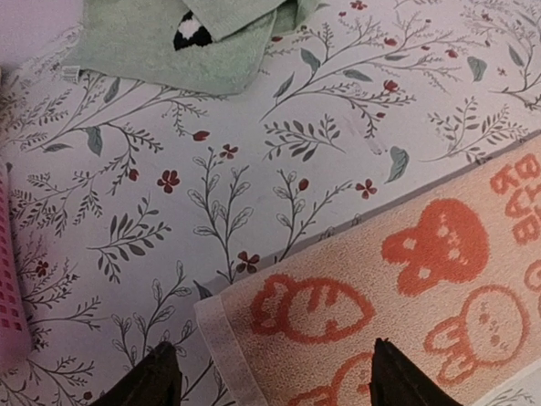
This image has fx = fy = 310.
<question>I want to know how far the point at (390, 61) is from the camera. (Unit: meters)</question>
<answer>Roughly 0.217 m.</answer>
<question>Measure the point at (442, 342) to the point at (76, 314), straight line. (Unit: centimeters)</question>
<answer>Best guess: 23.2 cm.</answer>
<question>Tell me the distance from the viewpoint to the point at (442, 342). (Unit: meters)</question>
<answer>About 0.141 m.</answer>
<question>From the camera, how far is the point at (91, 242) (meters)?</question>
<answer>It's roughly 0.196 m from the lens.</answer>
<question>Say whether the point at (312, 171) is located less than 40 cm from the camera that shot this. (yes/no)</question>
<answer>yes</answer>
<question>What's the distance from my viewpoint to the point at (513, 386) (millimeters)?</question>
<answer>Approximately 124 mm.</answer>
